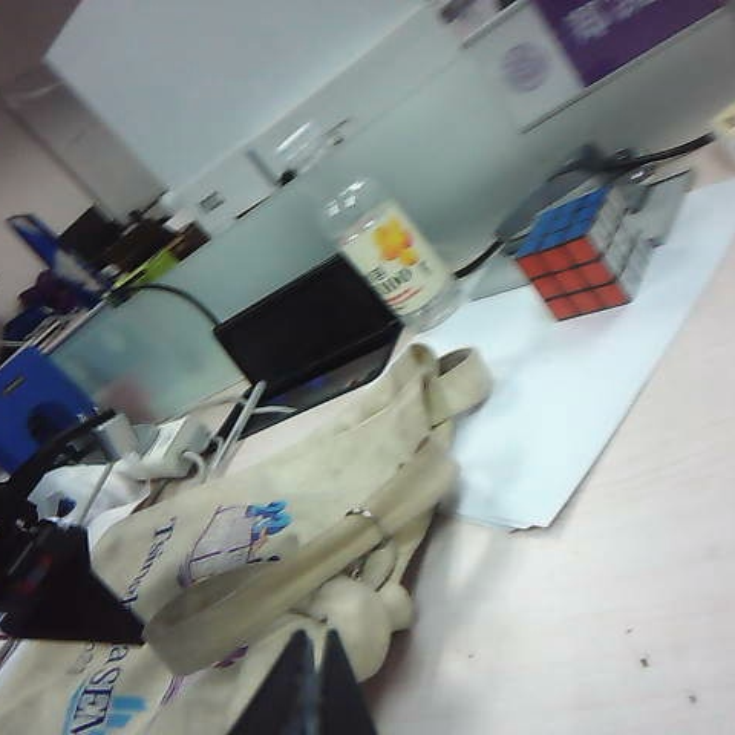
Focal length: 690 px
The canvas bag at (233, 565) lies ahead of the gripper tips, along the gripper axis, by 0.245 metres.
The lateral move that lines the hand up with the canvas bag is 0.088 metres to the left.
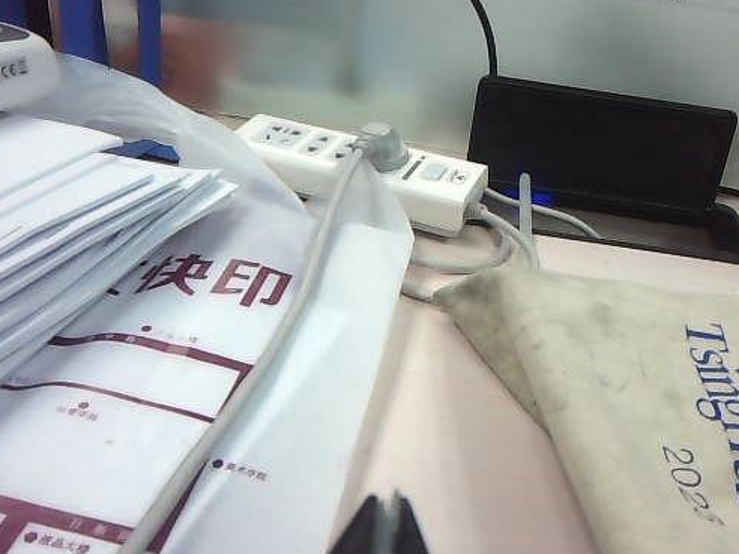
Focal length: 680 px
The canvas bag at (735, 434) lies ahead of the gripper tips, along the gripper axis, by 0.158 metres.
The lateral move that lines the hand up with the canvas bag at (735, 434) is 0.132 metres to the right.
